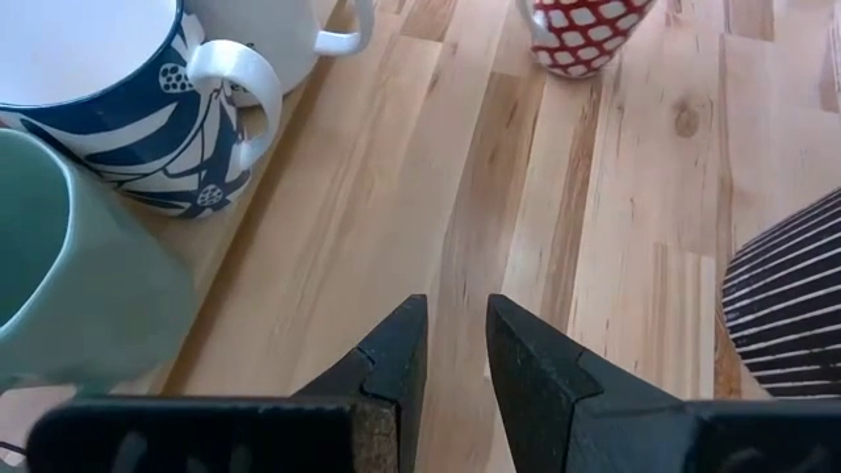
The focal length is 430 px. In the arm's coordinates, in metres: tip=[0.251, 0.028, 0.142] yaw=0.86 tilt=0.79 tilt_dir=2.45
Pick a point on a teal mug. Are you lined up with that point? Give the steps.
Teal mug: at (97, 296)
Going straight down, the gripper lands at: (447, 385)
Gap right in the picture ~ -0.125 m
Gap up in the picture ~ 0.015 m
Picture right, in the arm's axes = (cos(yaw), sin(yaw)) = (cos(0.86), sin(0.86)) = (0.652, 0.758)
Picture up, in the arm's axes = (-sin(yaw), cos(yaw)) = (-0.758, 0.652)
Move = gap right * picture right + gap up * picture up = -0.125 * (0.652, 0.758) + 0.015 * (-0.758, 0.652) = (-0.093, -0.085) m
Target = tip + move = (0.251, 0.028) + (-0.093, -0.085) = (0.158, -0.057) m
Length of the move = sqrt((-0.093)**2 + (-0.085)**2) = 0.126 m
Lined up (within 0.02 m)? 0.126 >= 0.02, so no
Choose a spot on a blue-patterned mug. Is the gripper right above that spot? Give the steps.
Blue-patterned mug: at (114, 76)
Going straight down, the gripper lands at: (447, 385)
Gap right in the picture ~ -0.119 m
Gap up in the picture ~ 0.085 m
Picture right, in the arm's axes = (cos(yaw), sin(yaw)) = (cos(0.86), sin(0.86)) = (0.652, 0.758)
Picture up, in the arm's axes = (-sin(yaw), cos(yaw)) = (-0.758, 0.652)
Move = gap right * picture right + gap up * picture up = -0.119 * (0.652, 0.758) + 0.085 * (-0.758, 0.652) = (-0.142, -0.035) m
Target = tip + move = (0.251, 0.028) + (-0.142, -0.035) = (0.109, -0.007) m
Length of the move = sqrt((-0.142)**2 + (-0.035)**2) = 0.146 m
Lined up (within 0.02 m)? 0.146 >= 0.02, so no
